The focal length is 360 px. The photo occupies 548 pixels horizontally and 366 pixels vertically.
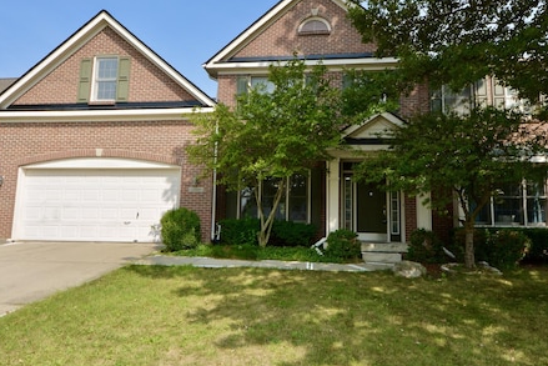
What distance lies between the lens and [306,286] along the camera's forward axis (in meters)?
6.78

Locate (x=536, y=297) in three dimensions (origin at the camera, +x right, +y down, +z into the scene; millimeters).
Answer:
(4711, 2064, 6281)

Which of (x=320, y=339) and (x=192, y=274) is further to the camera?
(x=192, y=274)

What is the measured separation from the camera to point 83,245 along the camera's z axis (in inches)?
459

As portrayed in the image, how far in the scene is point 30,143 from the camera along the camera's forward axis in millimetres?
13072

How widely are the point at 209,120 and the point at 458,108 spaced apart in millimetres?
8433

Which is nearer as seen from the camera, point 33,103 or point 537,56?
point 537,56

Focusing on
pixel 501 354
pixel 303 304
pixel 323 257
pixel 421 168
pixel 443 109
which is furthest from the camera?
pixel 443 109

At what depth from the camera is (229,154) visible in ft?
32.4

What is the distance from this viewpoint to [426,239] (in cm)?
950

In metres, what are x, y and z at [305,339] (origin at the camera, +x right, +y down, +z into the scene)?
(0.39, 1.91, 4.37)

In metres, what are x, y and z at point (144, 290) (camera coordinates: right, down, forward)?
(-2.29, 1.92, 6.47)

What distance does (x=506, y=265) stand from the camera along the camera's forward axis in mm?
8896

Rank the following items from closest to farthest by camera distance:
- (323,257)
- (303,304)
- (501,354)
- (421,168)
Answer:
(501,354)
(303,304)
(421,168)
(323,257)

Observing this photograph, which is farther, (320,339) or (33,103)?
(33,103)

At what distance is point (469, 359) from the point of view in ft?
12.7

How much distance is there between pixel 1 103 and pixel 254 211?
9890 millimetres

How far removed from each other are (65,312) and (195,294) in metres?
1.93

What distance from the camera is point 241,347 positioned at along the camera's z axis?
4132 mm

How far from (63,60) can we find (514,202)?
16.5 meters

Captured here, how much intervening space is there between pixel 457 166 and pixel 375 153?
289 centimetres

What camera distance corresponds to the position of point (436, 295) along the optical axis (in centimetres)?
639

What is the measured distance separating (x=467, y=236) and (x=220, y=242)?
7066 mm
